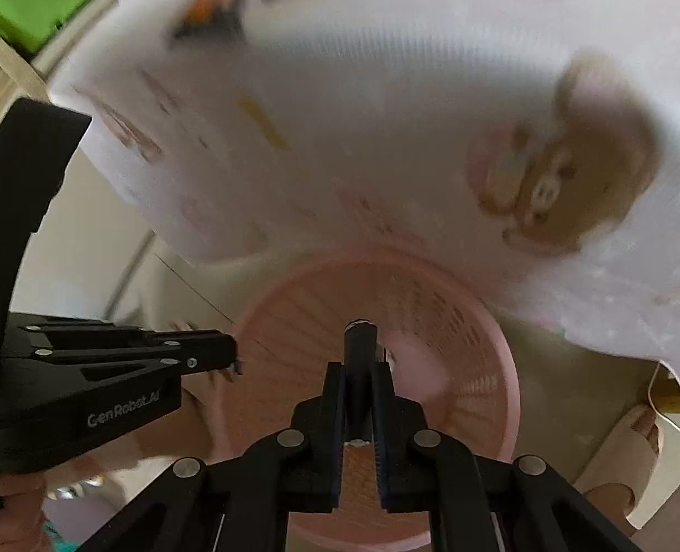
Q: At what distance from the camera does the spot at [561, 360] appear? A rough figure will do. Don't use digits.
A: fifteen inches
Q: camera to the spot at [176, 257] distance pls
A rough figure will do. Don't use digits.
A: twenty-four inches
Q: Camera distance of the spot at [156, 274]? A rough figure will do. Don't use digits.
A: twenty-four inches
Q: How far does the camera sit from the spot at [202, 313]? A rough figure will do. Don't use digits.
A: twenty-two inches
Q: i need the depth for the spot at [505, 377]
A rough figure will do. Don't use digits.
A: eight inches
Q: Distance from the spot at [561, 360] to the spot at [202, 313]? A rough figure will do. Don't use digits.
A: twenty-two inches
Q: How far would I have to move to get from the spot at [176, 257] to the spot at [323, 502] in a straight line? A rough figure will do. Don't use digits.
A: twenty-five inches
